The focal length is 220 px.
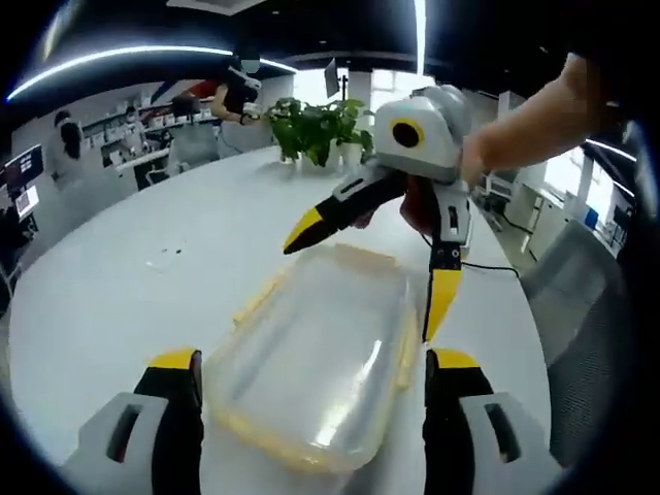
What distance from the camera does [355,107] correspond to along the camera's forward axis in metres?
0.634

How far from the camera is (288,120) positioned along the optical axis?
59.2 cm

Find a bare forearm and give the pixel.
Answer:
[536,124]

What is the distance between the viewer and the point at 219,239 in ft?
1.130

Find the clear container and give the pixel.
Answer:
(315,361)

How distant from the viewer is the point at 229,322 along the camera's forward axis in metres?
0.209

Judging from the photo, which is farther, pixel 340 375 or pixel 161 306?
pixel 161 306

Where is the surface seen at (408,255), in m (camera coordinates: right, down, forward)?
(0.136, 0.008, 0.331)

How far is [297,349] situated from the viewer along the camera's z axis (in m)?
0.191

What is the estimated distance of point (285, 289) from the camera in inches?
10.16

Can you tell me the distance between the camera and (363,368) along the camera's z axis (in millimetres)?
175

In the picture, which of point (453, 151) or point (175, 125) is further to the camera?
point (175, 125)

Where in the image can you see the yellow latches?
[258, 300]

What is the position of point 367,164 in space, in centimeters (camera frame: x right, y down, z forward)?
(4.7, -9.1, 21.8)

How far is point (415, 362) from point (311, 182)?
1.833ft

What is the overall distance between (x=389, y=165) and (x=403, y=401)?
0.216 m

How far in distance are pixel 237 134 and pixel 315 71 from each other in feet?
16.409

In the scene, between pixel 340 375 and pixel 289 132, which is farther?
pixel 289 132

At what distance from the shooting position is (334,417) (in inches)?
5.34

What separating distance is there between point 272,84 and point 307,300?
6.617m
